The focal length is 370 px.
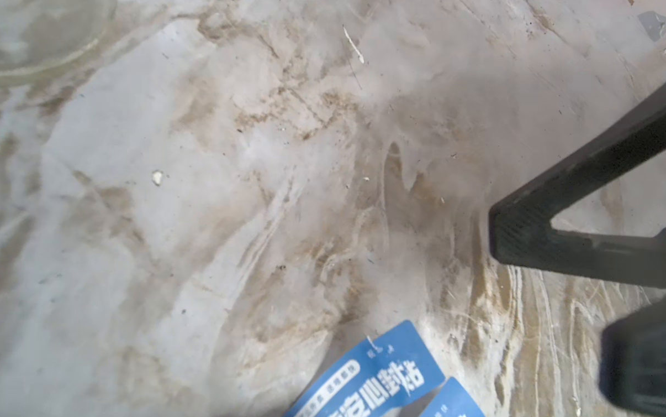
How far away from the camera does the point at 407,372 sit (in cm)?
11.5

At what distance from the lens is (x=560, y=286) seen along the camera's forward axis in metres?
0.186

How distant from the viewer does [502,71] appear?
243mm

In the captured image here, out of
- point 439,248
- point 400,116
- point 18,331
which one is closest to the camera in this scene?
point 18,331

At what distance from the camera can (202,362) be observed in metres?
0.091

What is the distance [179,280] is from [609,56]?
429mm

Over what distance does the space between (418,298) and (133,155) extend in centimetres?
10.4

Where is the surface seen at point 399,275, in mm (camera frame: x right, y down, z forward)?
(24, 24, 136)

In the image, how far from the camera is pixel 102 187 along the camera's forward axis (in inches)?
3.79

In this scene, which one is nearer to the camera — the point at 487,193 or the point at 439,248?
the point at 439,248

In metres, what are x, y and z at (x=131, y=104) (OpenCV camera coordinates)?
(-0.059, -0.028, 0.110)

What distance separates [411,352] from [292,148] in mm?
77

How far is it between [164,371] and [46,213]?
46 mm

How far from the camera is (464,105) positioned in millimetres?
204

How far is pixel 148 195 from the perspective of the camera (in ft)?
0.333

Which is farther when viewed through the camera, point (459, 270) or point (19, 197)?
point (459, 270)

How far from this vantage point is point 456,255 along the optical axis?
0.510 feet

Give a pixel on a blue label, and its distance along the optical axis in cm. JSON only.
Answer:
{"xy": [360, 403], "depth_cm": 10.4}
